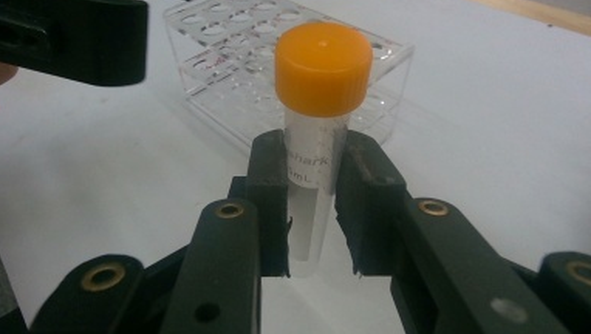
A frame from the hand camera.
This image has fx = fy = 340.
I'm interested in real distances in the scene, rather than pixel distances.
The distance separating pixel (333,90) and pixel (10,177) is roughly 27.1 cm.
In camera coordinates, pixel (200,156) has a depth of 24.2 cm.
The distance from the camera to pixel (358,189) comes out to 7.9 cm.
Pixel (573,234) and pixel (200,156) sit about 23.9 cm from each other.
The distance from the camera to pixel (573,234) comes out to 19.8 cm.
